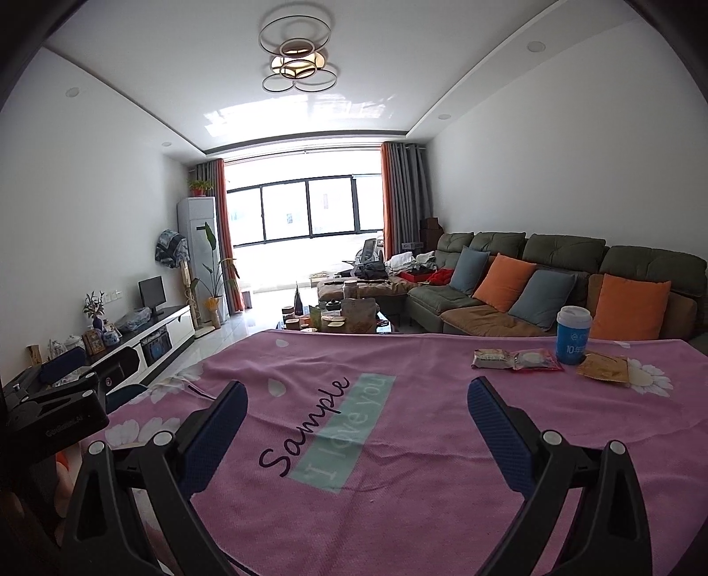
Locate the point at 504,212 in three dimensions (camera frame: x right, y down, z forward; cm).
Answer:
(133.4, -85.1, 209.0)

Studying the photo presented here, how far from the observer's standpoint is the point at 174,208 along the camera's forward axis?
9.240 ft

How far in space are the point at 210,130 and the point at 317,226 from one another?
2.865 metres

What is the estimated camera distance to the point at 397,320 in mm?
2601

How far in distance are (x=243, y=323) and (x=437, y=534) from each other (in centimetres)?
337.8

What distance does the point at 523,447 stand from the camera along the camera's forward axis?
6.3 cm

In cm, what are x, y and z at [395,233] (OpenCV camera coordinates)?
(54.8, -102.4, 369.9)

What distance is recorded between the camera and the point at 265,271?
479.3cm

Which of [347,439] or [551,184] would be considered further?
[551,184]

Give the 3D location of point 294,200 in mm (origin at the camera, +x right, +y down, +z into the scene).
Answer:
(-1175, -1997, 4754)

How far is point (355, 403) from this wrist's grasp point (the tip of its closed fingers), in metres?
0.172

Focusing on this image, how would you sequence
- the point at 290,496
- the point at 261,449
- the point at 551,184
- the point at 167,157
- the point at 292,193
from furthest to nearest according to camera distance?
the point at 292,193, the point at 167,157, the point at 551,184, the point at 261,449, the point at 290,496

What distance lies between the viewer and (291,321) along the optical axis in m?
1.223

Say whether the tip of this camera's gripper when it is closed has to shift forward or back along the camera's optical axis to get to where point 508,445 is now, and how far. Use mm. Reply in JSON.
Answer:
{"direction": "back", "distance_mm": 57}

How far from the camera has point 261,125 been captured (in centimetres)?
251.6

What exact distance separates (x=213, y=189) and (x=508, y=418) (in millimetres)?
4075

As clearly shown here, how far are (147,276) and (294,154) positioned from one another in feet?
8.543

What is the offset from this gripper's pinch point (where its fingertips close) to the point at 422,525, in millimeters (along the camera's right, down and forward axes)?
(44, 113, 9)

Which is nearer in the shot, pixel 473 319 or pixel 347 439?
pixel 347 439

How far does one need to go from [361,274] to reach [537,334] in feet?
7.328

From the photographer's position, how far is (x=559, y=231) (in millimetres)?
1467

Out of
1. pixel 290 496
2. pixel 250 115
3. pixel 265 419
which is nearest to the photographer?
pixel 290 496

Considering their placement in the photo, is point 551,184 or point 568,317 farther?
point 551,184

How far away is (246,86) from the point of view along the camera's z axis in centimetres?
159.6

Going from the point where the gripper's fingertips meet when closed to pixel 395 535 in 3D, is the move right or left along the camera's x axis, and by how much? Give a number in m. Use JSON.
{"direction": "right", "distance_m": 0.025}

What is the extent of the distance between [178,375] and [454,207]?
3336mm

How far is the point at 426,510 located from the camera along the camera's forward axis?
14.9 centimetres
